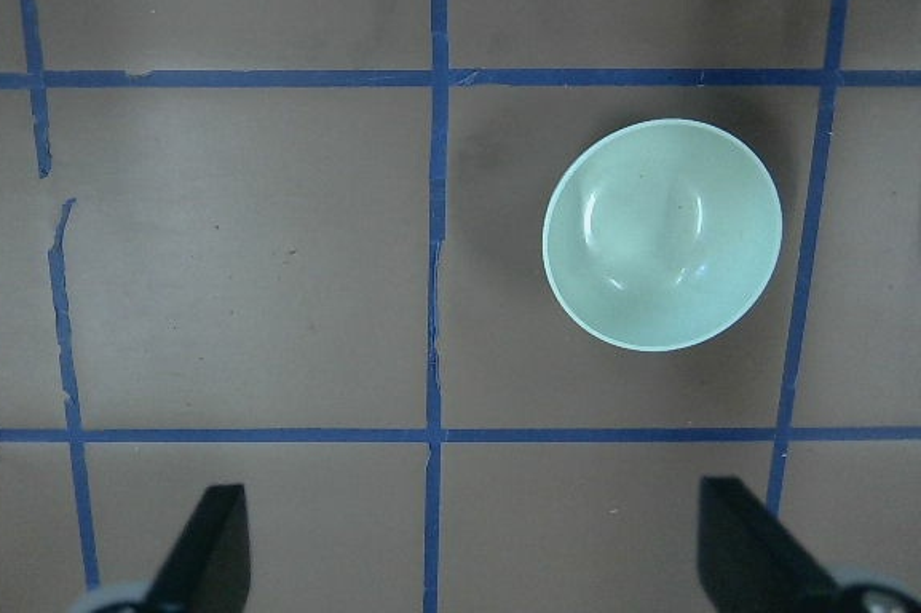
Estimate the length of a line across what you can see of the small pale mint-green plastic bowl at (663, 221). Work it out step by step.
Actual size ~ 13.3 cm
Edges: (662, 120), (662, 350)
Size in pixels = 350 - 120 = 230 px
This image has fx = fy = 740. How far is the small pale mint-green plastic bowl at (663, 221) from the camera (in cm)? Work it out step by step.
Distance = focal length * actual size / size in pixels = 740 * 13.3 / 230 = 42.8 cm
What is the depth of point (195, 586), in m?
0.111
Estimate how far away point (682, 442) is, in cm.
50.6
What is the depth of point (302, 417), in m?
0.502
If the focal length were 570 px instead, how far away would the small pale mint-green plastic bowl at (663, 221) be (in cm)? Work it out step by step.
Distance = focal length * actual size / size in pixels = 570 * 13.3 / 230 = 33.0 cm
